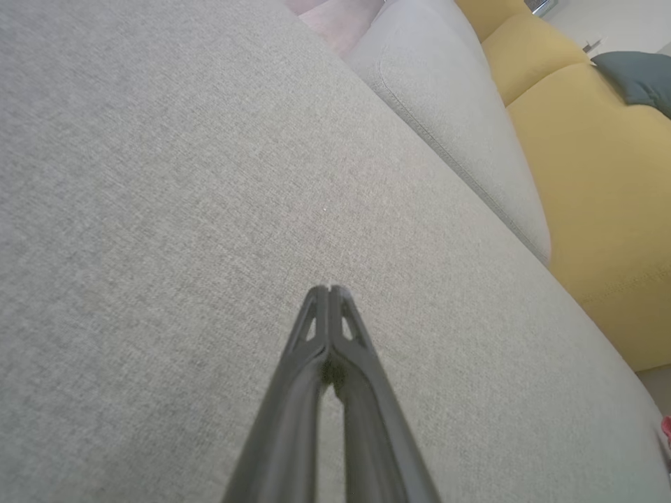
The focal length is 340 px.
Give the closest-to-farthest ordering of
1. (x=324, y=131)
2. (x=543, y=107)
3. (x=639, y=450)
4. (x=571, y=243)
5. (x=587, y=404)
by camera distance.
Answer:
(x=324, y=131)
(x=587, y=404)
(x=639, y=450)
(x=571, y=243)
(x=543, y=107)

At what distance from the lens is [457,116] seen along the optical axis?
2.084 ft

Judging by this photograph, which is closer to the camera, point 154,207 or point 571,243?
point 154,207

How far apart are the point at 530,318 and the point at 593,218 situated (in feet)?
2.005

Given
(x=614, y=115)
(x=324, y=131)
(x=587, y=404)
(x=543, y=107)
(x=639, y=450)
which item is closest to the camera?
(x=324, y=131)

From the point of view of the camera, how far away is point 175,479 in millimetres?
106

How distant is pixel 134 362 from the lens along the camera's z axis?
0.112m

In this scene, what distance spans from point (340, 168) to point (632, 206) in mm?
770

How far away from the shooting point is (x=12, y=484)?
0.084 metres

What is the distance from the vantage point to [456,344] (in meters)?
0.220

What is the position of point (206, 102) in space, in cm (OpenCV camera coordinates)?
(-7.1, -8.2, 18.8)

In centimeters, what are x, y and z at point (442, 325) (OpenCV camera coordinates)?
(6.9, 4.8, 22.1)

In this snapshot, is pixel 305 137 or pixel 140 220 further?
pixel 305 137

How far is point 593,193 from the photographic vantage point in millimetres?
809

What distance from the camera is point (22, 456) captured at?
0.287 feet

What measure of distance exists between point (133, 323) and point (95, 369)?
0.019m

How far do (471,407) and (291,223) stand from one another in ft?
0.501

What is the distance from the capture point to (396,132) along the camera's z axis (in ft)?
1.149

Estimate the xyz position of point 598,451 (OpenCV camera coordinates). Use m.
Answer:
(0.225, 0.171, 0.279)

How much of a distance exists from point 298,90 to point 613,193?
2.708 ft

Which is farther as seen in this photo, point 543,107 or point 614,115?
point 543,107

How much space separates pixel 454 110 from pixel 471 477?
616 mm

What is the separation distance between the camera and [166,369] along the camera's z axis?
117mm
